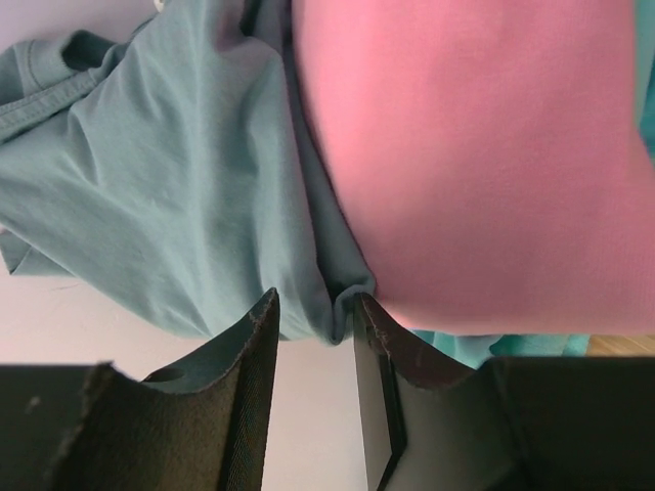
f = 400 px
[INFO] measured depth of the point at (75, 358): 11.8 in
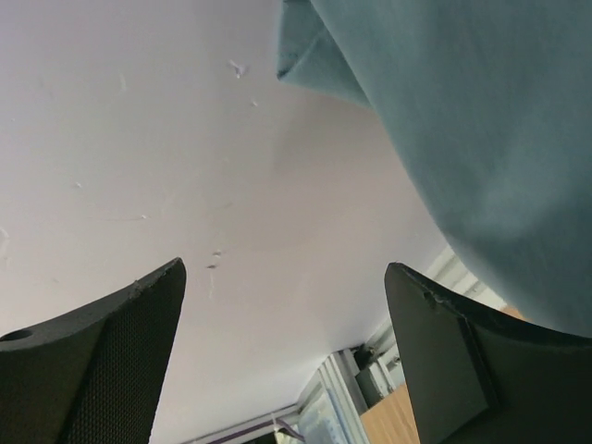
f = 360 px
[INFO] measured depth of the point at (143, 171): 6.0 in
